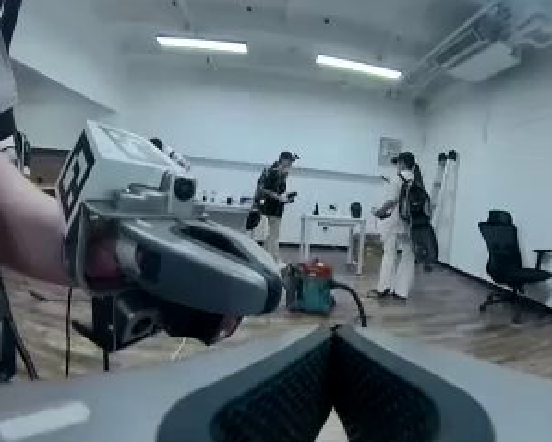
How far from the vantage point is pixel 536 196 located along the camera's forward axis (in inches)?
86.31

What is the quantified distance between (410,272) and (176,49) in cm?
485.2

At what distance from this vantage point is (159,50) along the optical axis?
4.276m

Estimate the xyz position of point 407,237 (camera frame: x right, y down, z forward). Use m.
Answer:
(1.375, 0.196, 2.741)

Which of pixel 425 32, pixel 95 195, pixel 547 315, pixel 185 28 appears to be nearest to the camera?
pixel 95 195

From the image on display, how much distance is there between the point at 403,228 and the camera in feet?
8.961

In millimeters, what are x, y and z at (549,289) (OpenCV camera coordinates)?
(2694, 781, 1976)

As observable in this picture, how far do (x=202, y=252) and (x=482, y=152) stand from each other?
419.1cm

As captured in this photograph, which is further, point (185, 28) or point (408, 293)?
point (185, 28)

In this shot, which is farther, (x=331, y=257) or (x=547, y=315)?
(x=331, y=257)

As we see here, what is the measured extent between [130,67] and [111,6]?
4.851 ft

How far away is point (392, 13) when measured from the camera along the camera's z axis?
107.84 inches

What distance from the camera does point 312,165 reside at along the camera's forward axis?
4847mm

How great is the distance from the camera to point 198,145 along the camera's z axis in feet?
15.669

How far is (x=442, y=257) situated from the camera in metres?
3.935

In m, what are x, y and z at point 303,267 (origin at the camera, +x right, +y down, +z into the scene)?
(0.241, 0.417, 2.507)

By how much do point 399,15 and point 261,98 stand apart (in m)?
2.678

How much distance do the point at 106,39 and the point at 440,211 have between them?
19.503 ft

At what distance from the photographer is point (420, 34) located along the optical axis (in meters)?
2.972

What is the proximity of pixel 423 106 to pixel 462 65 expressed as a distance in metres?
2.120

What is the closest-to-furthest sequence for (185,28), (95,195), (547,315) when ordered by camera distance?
(95,195)
(547,315)
(185,28)

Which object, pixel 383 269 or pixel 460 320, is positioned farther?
pixel 383 269

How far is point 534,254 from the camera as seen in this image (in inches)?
86.88
